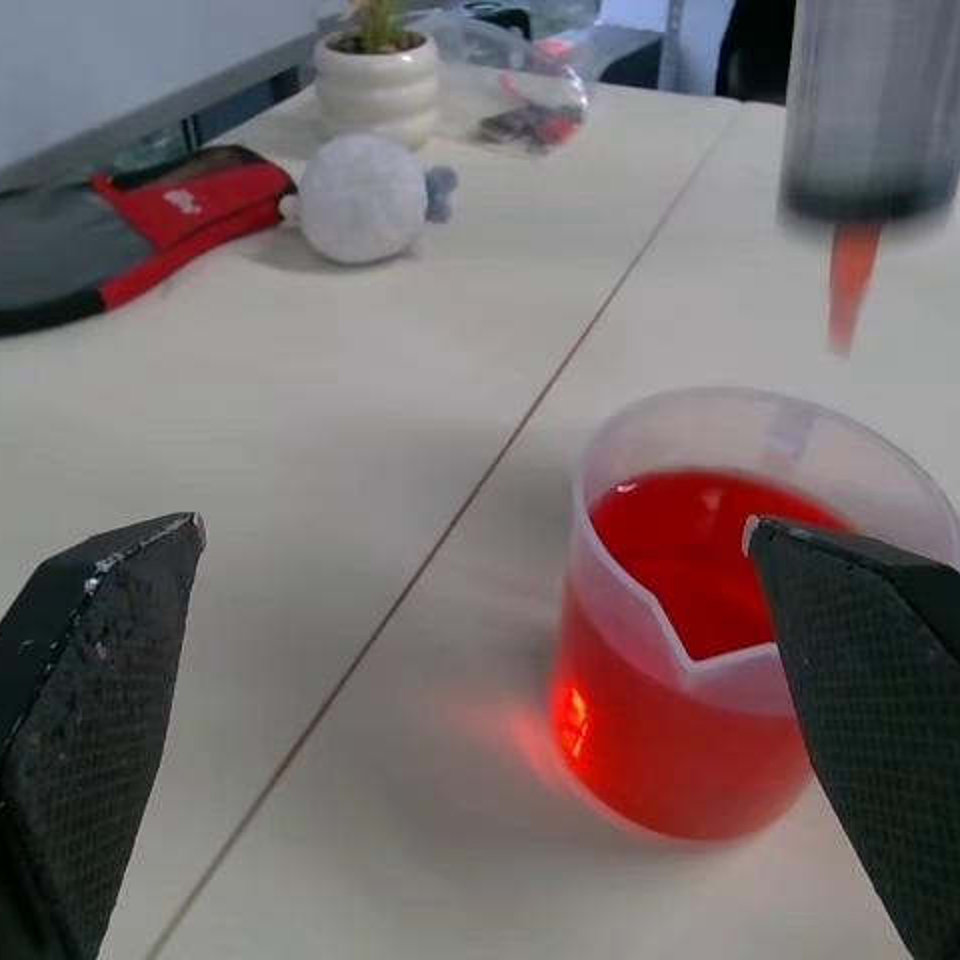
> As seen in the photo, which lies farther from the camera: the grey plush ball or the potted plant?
The potted plant.
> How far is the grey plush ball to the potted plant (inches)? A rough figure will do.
7 inches.
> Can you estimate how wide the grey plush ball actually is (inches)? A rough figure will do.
3 inches.
